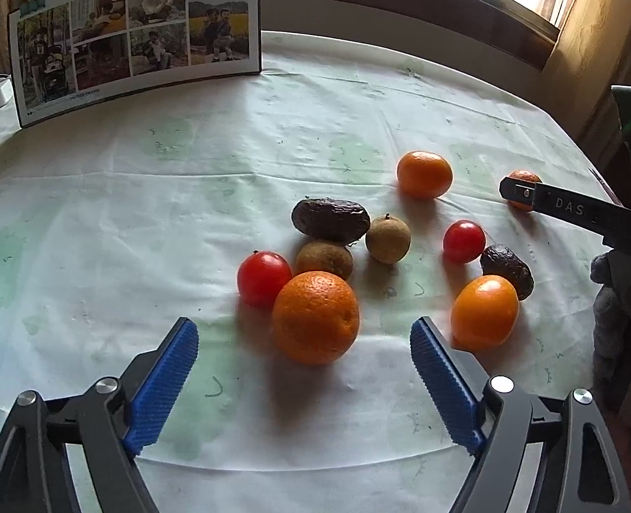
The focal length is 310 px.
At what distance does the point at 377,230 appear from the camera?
0.169 m

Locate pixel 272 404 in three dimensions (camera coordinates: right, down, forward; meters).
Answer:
(-0.018, 0.065, 0.125)

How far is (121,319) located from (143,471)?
7.5 cm

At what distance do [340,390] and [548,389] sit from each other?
13.9 cm

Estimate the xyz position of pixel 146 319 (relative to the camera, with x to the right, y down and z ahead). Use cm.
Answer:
(-8.2, 3.2, 13.5)

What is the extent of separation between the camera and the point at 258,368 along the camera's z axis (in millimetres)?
134

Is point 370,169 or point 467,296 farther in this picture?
point 370,169

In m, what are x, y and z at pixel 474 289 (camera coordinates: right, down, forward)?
(0.082, 0.018, 0.147)

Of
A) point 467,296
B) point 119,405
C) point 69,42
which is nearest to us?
point 119,405

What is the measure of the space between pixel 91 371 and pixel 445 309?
0.191 metres

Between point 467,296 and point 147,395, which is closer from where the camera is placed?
point 147,395

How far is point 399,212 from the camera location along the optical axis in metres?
0.209

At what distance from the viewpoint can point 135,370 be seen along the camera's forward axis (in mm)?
76

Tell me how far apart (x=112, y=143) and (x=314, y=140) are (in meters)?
0.171

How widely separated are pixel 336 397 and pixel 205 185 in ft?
0.497

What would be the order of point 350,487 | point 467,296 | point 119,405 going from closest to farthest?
point 119,405 → point 350,487 → point 467,296

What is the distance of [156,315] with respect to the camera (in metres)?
0.138

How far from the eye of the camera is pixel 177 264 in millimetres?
157

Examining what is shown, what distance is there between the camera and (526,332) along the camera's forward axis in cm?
16.7

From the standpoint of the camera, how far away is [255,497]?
9.9 cm

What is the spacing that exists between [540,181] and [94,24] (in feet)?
1.505

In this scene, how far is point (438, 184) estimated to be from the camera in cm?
20.6

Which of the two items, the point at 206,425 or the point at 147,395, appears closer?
the point at 147,395
